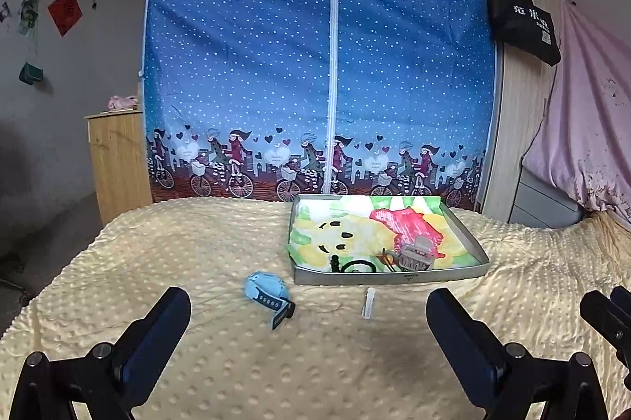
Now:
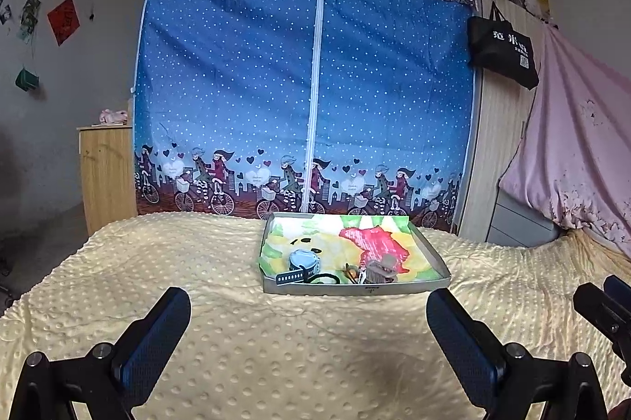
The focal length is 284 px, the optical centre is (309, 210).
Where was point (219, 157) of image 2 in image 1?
[236, 138]
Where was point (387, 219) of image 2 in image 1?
[418, 200]
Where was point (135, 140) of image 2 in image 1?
[146, 125]
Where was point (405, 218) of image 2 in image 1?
[437, 199]
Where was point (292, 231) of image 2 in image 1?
[319, 214]
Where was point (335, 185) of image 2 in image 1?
[358, 163]
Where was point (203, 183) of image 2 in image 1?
[220, 165]
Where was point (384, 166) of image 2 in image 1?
[408, 142]
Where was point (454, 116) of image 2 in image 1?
[477, 91]
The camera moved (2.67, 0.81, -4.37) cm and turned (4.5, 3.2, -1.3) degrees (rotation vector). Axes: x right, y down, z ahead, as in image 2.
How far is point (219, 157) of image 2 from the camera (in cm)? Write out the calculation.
In image 1: (236, 138)
Lens distortion: small
Corrected for the turn = (236, 138) rotated by (-4.5, -3.2, 1.3) degrees = (222, 159)
Shift in x = 222 - 219 = 3 px, too small to triangulate
Depth by eye ≈ 107.0 cm
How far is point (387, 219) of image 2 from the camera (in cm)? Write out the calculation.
In image 1: (418, 200)
Lens distortion: too large to triangulate
Depth by eye ≈ 68.3 cm
